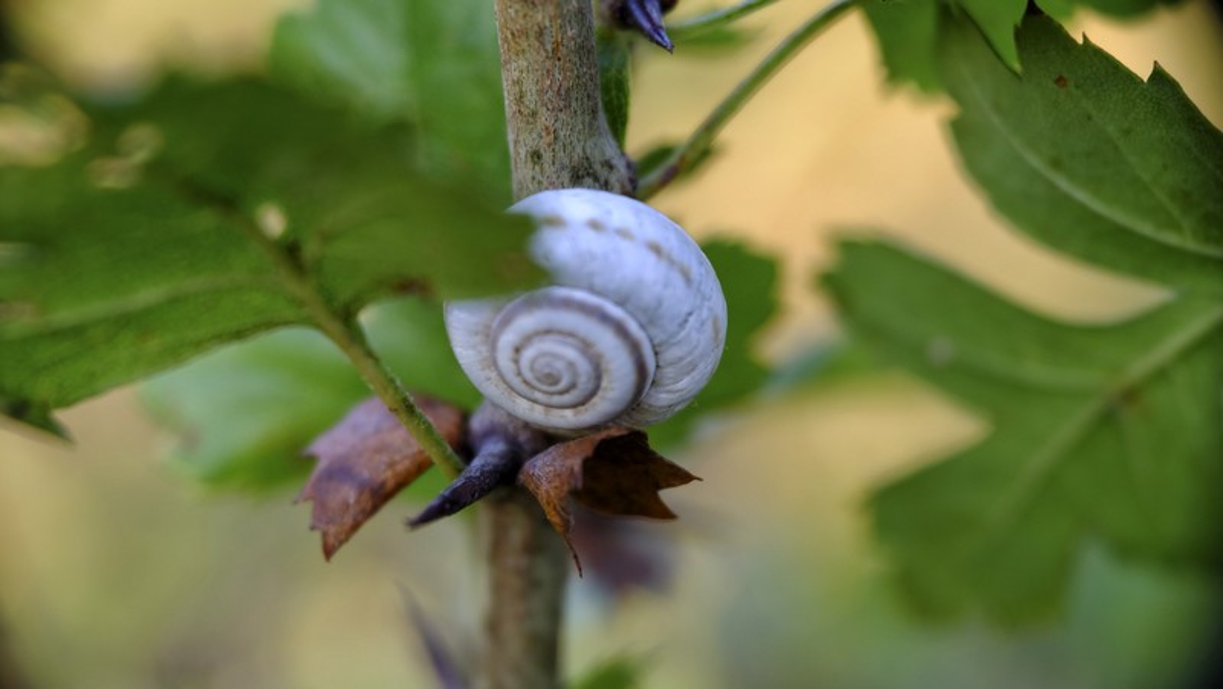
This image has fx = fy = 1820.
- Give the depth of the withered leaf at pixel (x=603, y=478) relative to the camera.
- 9.7 centimetres
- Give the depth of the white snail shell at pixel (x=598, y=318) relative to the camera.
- 9.8 centimetres
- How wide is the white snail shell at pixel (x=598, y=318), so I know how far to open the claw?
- 1.4 centimetres
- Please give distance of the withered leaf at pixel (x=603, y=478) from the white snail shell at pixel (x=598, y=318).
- 0.9 centimetres
